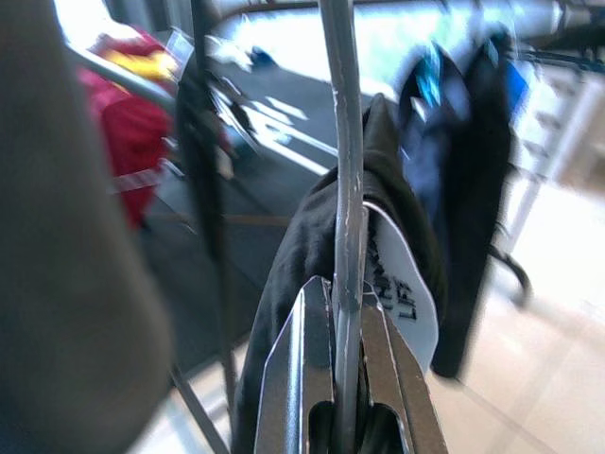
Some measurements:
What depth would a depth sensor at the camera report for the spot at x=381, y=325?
around 8 centimeters
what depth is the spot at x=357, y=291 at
around 8 centimeters
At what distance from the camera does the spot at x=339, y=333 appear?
around 8 centimeters
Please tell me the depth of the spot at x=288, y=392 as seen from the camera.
around 7 centimeters
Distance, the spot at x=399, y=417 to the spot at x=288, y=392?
around 2 centimeters
